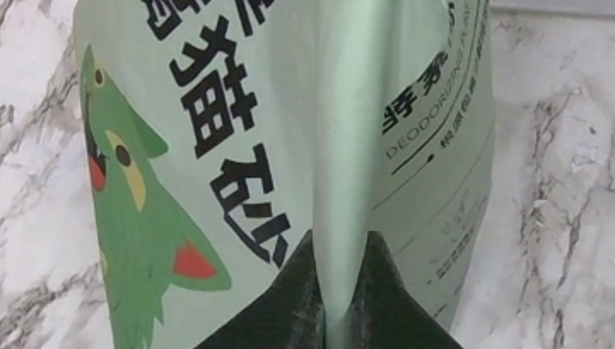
Of the spot at pixel (x=518, y=40) and the spot at pixel (x=270, y=36), the one sitting further away is the spot at pixel (x=518, y=40).
The real-world distance between the spot at pixel (x=270, y=36) and the spot at pixel (x=176, y=139) is approximately 51 mm.
Seen from the camera, the spot at pixel (x=76, y=221) lies at a depth of 365 mm.
The real-world distance between the spot at pixel (x=356, y=103) and the spot at pixel (x=518, y=40) is approximately 257 mm.
